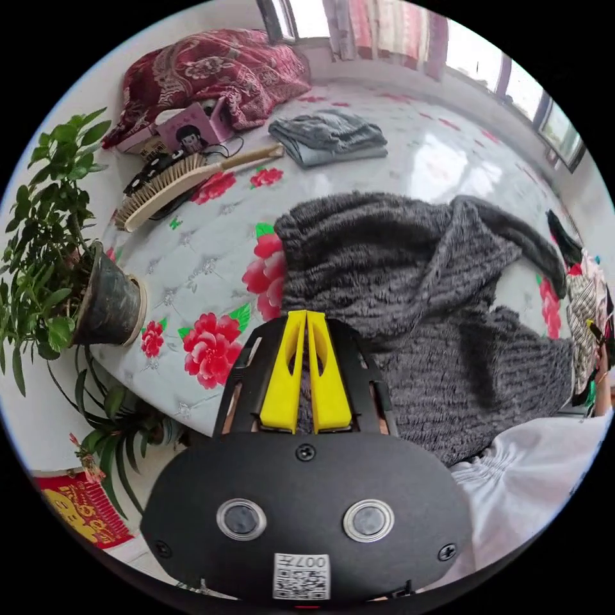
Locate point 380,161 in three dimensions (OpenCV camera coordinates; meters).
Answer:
(0.179, -0.375, 0.337)

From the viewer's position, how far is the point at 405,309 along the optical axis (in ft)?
0.627

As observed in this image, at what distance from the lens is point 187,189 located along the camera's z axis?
1.175 ft

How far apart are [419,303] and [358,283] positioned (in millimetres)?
91

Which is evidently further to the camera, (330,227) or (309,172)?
(309,172)

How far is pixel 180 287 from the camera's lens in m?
0.303

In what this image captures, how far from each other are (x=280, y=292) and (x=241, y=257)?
102mm

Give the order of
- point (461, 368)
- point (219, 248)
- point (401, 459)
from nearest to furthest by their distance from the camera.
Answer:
point (401, 459) < point (461, 368) < point (219, 248)

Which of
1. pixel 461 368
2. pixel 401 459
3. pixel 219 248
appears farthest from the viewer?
pixel 219 248

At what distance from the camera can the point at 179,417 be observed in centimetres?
24.3

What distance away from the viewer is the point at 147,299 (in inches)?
12.18

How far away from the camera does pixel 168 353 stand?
27.2cm

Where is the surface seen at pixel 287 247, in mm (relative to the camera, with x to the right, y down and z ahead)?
(-30, -88, 238)

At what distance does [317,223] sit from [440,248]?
18.9cm

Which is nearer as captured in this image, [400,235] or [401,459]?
[401,459]

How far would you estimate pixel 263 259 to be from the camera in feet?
0.969

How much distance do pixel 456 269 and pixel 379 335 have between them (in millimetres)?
188

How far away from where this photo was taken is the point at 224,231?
1.047 feet

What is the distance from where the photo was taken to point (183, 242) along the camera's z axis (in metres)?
0.328

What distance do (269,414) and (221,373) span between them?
237mm

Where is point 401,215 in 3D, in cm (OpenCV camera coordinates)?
(13.9, -14.3, 22.5)

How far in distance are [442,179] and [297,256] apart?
18.34 inches

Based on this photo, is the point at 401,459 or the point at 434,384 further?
the point at 434,384
